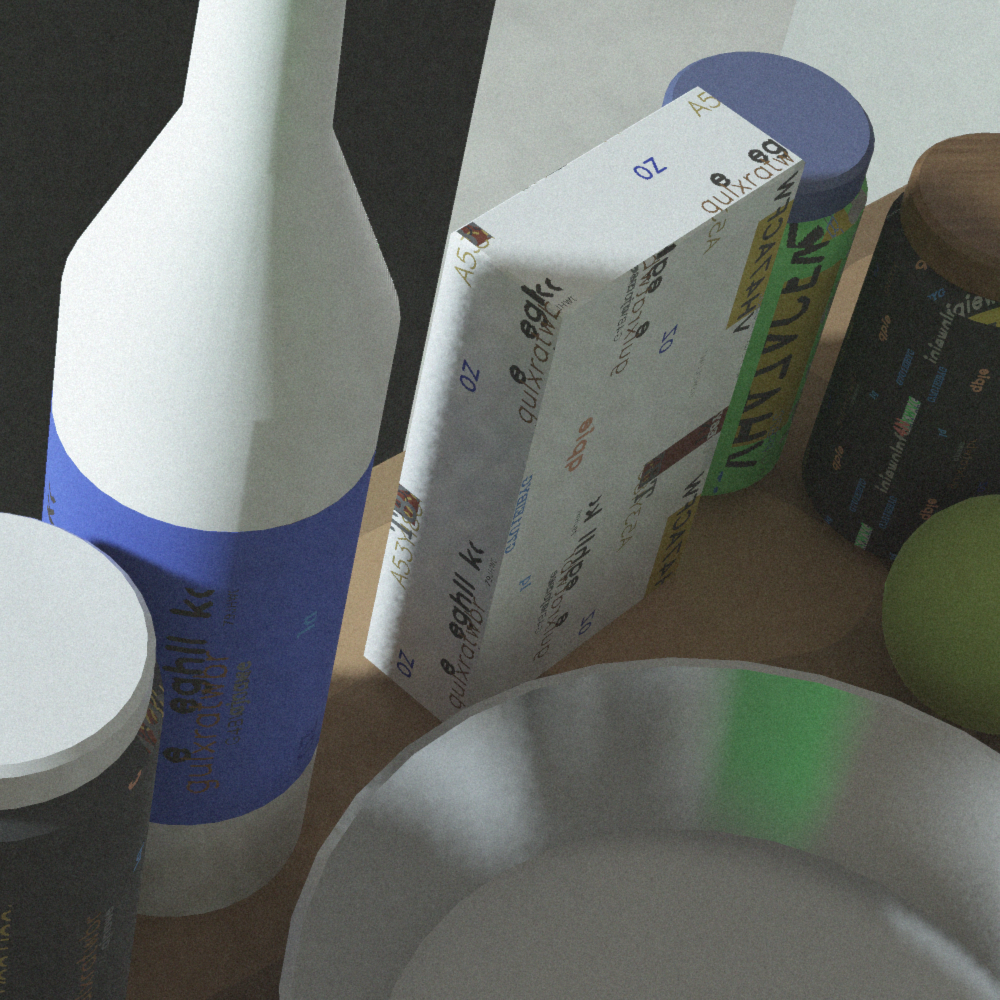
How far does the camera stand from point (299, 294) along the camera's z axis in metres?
0.63

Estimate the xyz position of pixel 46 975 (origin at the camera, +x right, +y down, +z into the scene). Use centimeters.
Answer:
(-10.3, 10.8, 67.5)

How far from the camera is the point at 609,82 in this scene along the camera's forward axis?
7.823 ft

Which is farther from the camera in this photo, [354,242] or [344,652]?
[344,652]

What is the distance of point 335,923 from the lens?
74.0cm

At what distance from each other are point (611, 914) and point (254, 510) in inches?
7.45

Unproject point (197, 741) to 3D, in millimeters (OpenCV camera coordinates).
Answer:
(-73, 59, 720)

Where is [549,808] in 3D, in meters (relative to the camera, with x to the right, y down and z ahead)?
(0.013, 0.083, 0.800)

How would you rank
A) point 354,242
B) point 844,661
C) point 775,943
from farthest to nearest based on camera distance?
point 844,661 → point 775,943 → point 354,242

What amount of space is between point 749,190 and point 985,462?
0.15 metres

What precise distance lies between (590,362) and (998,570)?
5.95 inches

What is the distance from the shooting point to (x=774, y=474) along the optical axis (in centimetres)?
92.2

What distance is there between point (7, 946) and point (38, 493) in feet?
2.46

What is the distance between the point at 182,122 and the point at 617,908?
0.27 metres

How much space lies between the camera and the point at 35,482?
138.6 cm

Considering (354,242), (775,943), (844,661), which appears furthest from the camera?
(844,661)

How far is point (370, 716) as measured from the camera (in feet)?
2.72

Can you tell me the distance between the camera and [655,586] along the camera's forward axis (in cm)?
87.8

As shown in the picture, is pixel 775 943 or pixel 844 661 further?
pixel 844 661

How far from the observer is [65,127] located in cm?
123.2

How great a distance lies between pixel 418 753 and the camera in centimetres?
76.7

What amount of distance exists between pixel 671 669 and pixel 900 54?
3.966ft
